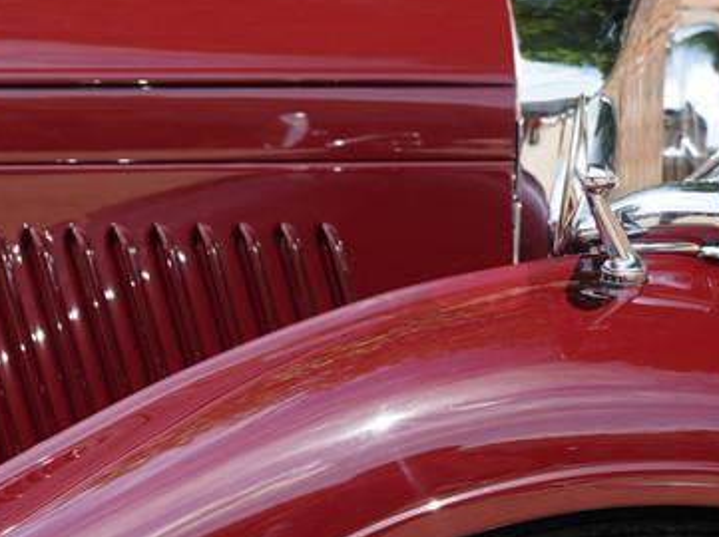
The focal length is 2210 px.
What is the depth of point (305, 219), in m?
2.10
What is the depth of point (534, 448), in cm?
176.8
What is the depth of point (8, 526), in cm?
182.4
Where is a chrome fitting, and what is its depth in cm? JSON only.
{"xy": [610, 231], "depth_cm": 189.2}
